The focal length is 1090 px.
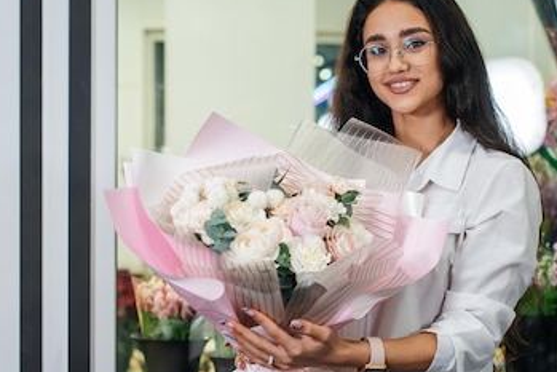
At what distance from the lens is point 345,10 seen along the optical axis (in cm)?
244

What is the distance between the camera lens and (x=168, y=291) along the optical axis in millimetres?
2350

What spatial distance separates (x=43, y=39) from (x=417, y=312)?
1.00 m

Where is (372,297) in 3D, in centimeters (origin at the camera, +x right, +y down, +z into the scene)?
(14, 17, 166)

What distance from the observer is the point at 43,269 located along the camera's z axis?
2281 mm

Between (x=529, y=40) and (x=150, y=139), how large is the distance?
35.7 inches

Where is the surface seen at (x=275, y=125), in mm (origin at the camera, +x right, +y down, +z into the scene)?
(-7, -135, 2439)

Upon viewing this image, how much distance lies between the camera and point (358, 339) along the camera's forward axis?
1.78 metres

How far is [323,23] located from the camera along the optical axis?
245 cm

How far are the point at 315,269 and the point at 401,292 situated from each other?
1.01ft

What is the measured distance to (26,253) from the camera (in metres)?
2.27

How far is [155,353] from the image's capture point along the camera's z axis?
7.80 ft

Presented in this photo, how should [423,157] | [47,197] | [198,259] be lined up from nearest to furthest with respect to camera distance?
1. [198,259]
2. [423,157]
3. [47,197]

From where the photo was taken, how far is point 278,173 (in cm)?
166

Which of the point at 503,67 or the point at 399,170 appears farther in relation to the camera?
the point at 503,67

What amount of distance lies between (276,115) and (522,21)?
0.62 meters

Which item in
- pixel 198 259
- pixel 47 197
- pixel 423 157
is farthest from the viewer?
pixel 47 197

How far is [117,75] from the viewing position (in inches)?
92.0

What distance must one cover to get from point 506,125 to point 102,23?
0.87 meters

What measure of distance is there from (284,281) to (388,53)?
521 mm

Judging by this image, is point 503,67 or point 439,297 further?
point 503,67

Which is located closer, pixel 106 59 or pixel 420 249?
pixel 420 249

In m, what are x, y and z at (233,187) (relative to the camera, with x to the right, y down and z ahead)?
(-0.07, 0.00, 1.59)
